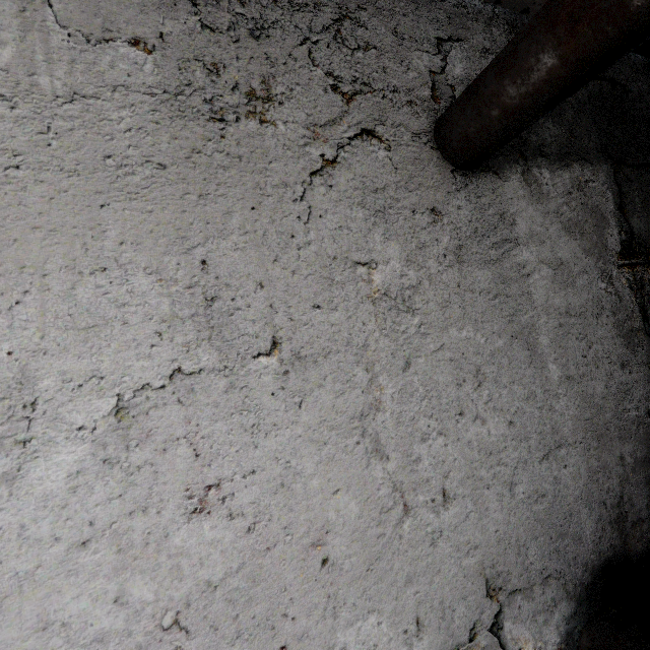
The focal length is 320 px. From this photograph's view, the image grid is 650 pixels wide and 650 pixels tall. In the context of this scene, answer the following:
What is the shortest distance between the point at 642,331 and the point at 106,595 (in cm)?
536

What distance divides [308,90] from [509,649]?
4.59 m

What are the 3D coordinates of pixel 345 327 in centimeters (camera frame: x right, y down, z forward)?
(15, 2, 238)

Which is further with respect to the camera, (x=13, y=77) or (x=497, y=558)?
(x=497, y=558)

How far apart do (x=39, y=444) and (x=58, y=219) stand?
47.8 inches

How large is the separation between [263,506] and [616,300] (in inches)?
167

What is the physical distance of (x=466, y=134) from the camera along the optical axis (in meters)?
2.72

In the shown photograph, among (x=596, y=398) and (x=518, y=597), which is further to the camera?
(x=596, y=398)

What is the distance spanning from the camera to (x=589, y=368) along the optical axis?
3.30m

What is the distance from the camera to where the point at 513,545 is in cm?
264

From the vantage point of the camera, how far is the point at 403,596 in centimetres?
224

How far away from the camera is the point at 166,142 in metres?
2.11

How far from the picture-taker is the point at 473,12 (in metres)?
3.46

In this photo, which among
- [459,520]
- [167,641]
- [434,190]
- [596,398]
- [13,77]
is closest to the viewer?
[167,641]

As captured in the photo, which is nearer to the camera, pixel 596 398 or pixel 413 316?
pixel 413 316

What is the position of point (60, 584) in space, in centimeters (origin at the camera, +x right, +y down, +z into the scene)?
(-131, 128, 161)

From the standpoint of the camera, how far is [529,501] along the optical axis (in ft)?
9.08

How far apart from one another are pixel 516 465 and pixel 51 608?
320 cm

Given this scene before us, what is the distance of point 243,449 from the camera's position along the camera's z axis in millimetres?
2004

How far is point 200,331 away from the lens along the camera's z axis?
2014mm

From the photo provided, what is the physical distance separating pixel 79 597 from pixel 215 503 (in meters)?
0.73

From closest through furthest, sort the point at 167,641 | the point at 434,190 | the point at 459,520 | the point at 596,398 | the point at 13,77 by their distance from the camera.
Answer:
the point at 167,641 < the point at 13,77 < the point at 459,520 < the point at 434,190 < the point at 596,398

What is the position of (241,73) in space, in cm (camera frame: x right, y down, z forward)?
(-61, -183, 237)
